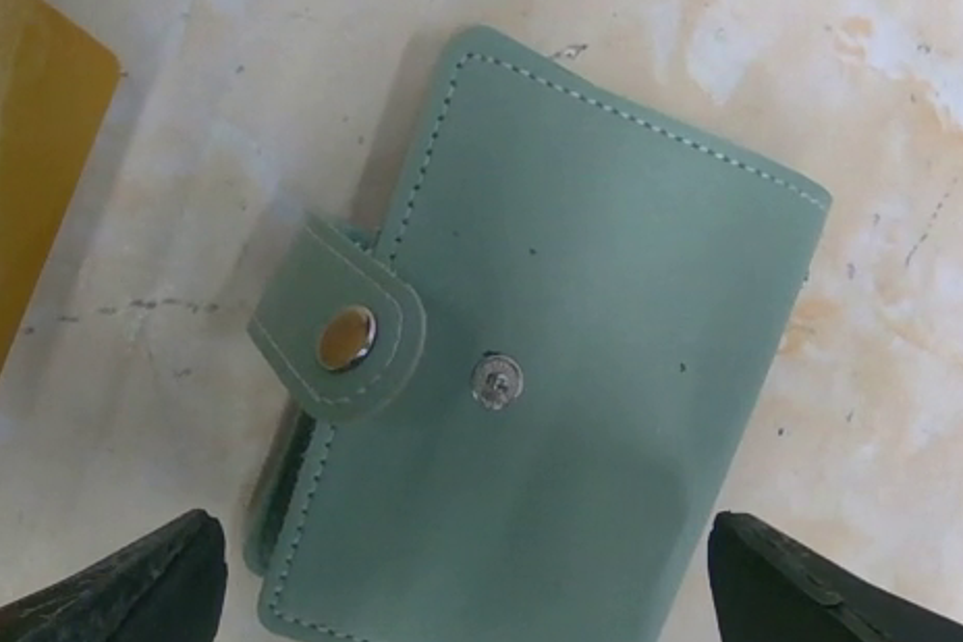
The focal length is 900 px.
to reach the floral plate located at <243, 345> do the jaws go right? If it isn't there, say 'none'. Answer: none
Where in the image can you see the card holder? If it isn't there, say 'none'. Answer: <551, 368>
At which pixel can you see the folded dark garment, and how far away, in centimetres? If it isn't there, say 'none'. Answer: none
